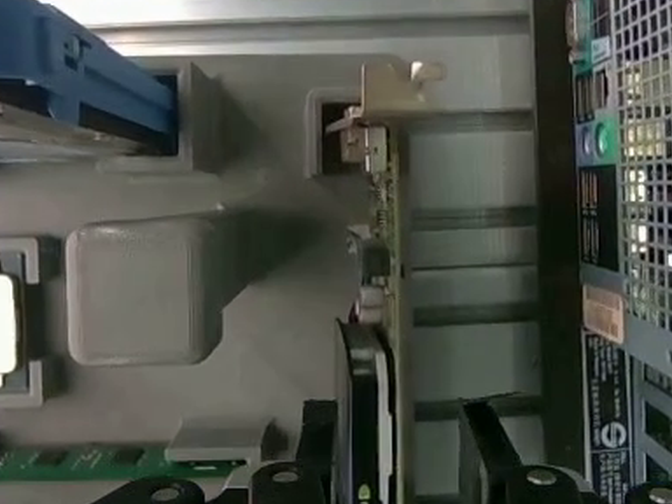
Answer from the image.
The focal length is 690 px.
Checking: how far is the spot at (223, 111) from my camera right now?

27.5 cm

Next, the distance between the spot at (224, 378) and the spot at (489, 140).

14.5 cm

Does the camera see the spot at (543, 207) from a shorter distance than the spot at (653, 174)?

no

Estimate the distance that separates the spot at (317, 455) and the spot at (132, 371).

18.2 cm

Can you tell how far the spot at (132, 371) is from the camera?

28.5 cm

Is the gap between the camera and the spot at (489, 140) smaller than 50 cm?

yes

What depth does the camera see the spot at (224, 378) at?

28.6 cm

